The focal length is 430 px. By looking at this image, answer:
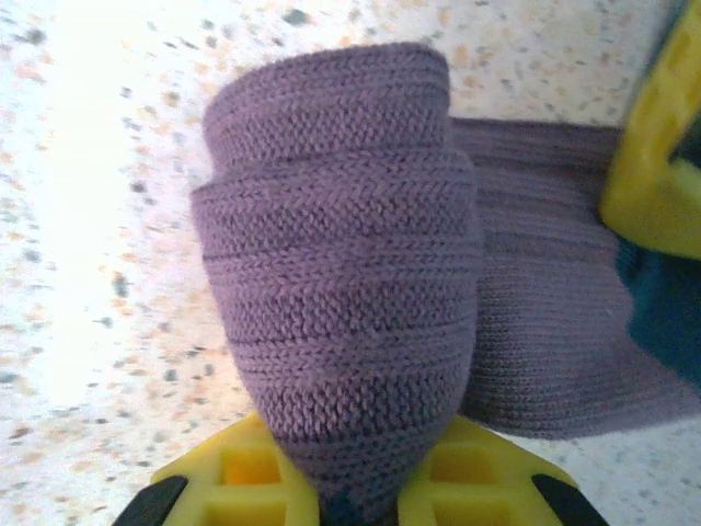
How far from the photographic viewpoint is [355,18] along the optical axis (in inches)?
3.90

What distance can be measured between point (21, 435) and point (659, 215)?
0.496 feet

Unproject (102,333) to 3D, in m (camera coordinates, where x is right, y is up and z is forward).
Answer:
(-0.058, -0.015, 0.099)

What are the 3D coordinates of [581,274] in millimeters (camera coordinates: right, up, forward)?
(61, -2, 113)

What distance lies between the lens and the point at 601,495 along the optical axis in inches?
5.40

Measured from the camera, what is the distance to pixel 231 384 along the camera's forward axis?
0.107m

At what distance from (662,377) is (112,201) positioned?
0.143 m

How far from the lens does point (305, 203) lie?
5.7 cm

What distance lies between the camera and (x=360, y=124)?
0.193ft

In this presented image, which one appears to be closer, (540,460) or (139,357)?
(540,460)

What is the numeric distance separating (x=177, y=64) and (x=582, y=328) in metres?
0.115

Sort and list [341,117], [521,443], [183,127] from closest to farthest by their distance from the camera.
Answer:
[341,117] < [183,127] < [521,443]

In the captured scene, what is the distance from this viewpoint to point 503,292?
106 millimetres

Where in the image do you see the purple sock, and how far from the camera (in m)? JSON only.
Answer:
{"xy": [341, 285], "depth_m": 0.057}

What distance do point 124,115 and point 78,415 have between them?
0.232 ft

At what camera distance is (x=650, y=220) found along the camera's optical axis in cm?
9.4

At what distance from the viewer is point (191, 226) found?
100 mm

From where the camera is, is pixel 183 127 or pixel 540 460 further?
pixel 183 127
